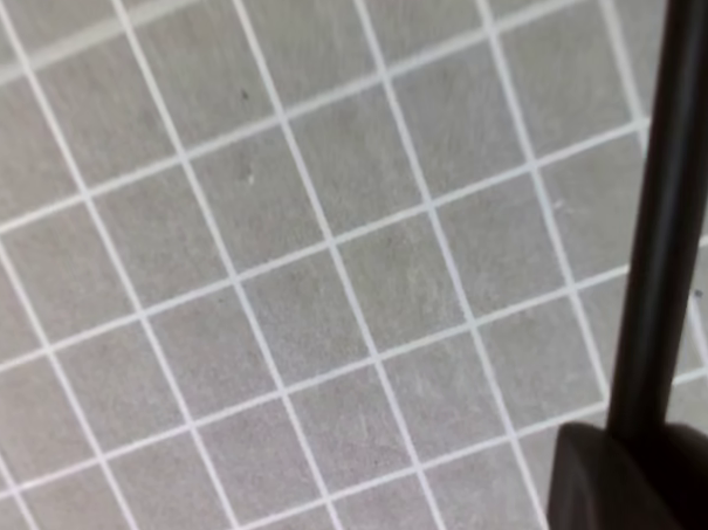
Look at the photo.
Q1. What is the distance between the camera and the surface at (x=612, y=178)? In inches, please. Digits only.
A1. 11.1

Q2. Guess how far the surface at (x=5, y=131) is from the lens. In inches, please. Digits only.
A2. 10.5

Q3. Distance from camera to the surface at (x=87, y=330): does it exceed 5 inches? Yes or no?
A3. yes

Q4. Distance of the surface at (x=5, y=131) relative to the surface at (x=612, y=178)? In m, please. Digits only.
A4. 0.231

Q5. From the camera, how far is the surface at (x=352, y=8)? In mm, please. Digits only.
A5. 268

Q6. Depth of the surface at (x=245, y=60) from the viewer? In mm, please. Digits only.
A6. 268

